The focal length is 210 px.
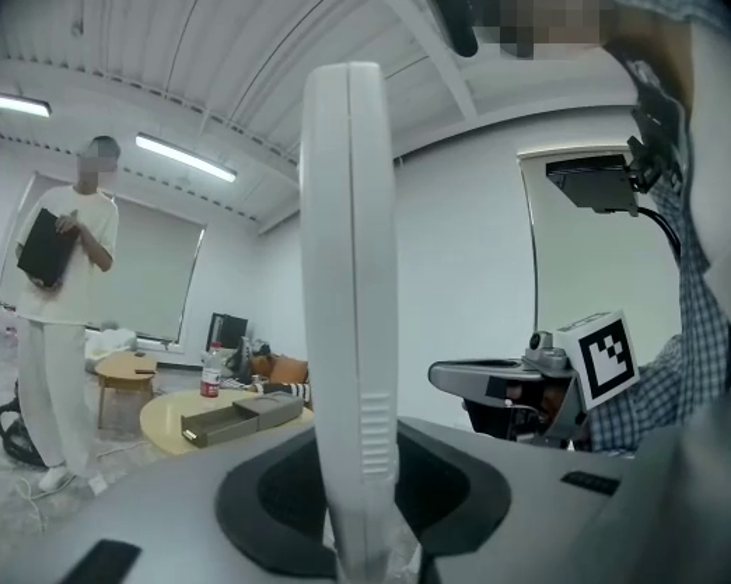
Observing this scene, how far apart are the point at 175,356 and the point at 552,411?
14.386 ft

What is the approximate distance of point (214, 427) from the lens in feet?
1.471

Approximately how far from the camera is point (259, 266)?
147.38 inches

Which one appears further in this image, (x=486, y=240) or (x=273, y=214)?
(x=273, y=214)

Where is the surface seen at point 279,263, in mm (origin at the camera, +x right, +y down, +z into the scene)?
(-1335, -454, 3201)

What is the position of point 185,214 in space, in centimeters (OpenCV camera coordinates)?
(-309.8, -142.5, 300.4)

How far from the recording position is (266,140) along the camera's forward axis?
200.9 cm

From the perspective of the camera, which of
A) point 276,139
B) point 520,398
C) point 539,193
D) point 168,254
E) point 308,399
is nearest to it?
point 520,398

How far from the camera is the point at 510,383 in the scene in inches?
5.96

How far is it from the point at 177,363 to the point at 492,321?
4.405 meters

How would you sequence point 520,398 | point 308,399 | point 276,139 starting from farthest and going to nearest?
point 276,139
point 308,399
point 520,398

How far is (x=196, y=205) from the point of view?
3.129 metres

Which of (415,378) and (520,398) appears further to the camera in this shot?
(415,378)

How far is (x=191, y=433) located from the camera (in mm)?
344

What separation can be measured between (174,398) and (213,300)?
3.482m

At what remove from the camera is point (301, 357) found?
2251 mm

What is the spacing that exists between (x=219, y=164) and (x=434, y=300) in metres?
2.569

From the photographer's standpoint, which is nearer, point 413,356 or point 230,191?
point 413,356

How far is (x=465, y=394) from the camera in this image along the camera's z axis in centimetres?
16.8

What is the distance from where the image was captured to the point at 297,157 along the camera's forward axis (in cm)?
226.0

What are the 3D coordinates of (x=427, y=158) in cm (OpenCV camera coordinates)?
(58.3, -127.1, 184.9)

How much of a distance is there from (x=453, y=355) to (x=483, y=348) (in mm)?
207

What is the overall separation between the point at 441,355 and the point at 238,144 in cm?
277.3
